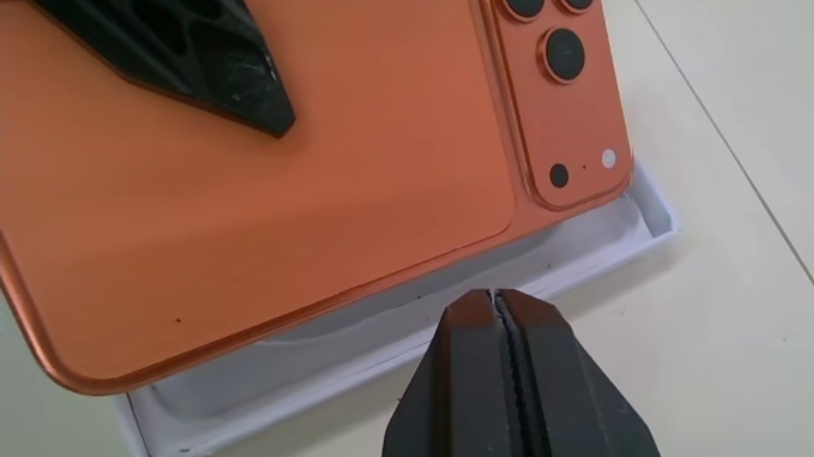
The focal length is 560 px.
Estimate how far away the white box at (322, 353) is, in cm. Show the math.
Actual size ≈ 20.5 cm
Edges: (125, 442), (665, 200)
Size in pixels = √((665 − 125)² + (442 − 200)²) = 592 px
Depth = focal length × actual size / size in pixels = 560 × 20.5 / 592 = 19.4 cm
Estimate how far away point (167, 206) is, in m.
0.113
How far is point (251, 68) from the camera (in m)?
0.114
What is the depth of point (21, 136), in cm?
10.0
